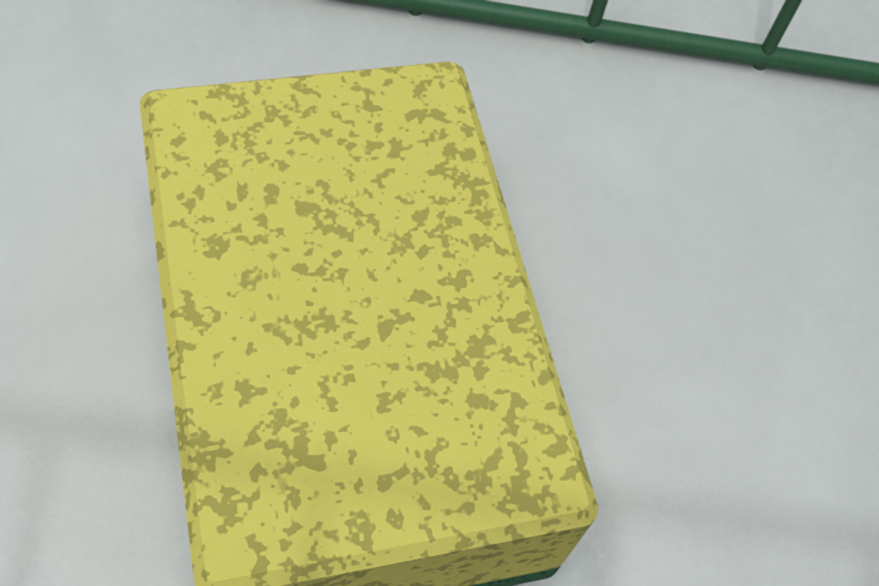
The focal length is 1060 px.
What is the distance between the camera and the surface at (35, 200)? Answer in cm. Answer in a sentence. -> In this image, the depth of the surface at (35, 200) is roughly 23.1 cm.
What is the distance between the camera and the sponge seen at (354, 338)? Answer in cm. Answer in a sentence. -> In this image, the depth of the sponge seen at (354, 338) is roughly 18.3 cm.
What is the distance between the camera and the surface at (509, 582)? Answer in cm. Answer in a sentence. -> In this image, the depth of the surface at (509, 582) is roughly 19.6 cm.
